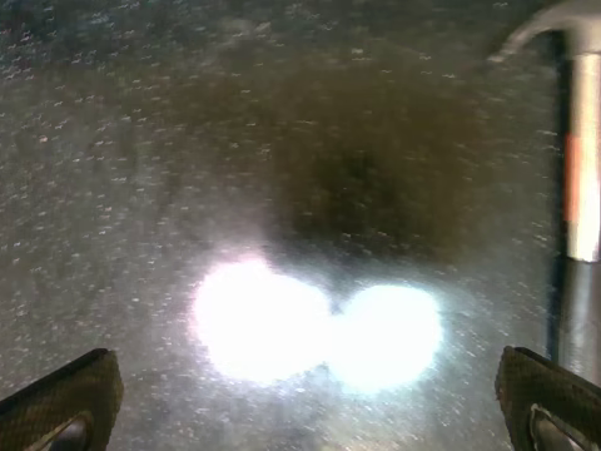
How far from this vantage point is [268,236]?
0.611 feet

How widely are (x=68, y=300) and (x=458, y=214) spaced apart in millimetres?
189

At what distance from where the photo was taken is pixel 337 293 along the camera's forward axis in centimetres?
18.5

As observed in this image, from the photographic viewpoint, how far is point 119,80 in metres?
0.188

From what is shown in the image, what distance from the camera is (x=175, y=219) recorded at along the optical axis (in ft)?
0.627

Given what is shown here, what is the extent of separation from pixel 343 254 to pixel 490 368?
8.3cm

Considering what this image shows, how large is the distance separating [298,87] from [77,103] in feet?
0.342

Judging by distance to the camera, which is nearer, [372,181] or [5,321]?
[372,181]

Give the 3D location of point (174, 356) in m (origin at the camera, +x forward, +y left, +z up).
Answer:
(0.198, 0.061, -0.063)

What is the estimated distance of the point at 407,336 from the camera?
182 millimetres

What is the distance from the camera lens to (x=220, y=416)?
0.651 ft

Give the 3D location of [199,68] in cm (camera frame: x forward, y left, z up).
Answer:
(18.3, 4.4, 7.0)

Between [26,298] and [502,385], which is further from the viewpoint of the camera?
[26,298]

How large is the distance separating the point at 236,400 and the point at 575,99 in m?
0.198

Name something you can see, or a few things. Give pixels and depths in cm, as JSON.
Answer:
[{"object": "hammer", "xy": [584, 163], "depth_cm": 16.3}]

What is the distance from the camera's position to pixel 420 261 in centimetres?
17.8

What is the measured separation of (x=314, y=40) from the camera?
175mm

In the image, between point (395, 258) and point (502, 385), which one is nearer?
point (502, 385)
